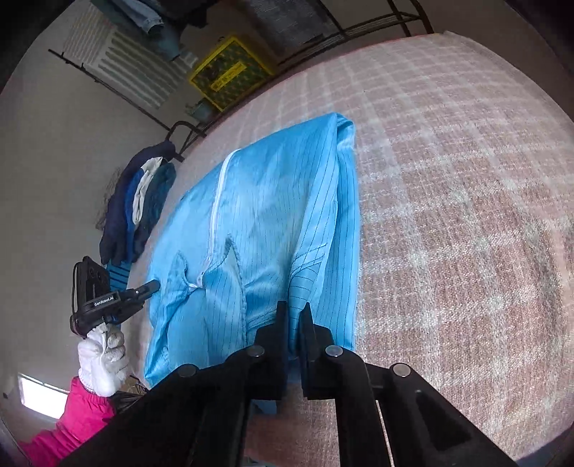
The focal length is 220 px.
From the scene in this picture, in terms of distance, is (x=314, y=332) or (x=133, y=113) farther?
(x=133, y=113)

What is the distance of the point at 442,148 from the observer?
146 millimetres

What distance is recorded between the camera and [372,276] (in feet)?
0.488

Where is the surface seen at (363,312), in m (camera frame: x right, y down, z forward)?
(0.052, 0.044, 0.142)

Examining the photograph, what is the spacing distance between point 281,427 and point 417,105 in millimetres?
343

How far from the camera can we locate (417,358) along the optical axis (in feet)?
0.356

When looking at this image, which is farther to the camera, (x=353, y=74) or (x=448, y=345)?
(x=353, y=74)

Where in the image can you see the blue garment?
(273, 216)

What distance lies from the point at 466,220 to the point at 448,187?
0.031m

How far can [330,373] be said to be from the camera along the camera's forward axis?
0.071 metres

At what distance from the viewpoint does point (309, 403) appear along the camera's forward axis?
135 mm

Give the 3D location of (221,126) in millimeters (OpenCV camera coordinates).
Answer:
(-178, -328, 508)

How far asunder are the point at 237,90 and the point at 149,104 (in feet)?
1.854

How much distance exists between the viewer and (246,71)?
72.0 centimetres

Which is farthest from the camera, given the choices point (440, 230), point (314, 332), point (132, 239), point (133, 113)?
point (133, 113)

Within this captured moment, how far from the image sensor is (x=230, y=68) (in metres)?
0.700

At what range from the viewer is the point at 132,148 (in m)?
1.459

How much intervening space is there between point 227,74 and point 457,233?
1052 millimetres
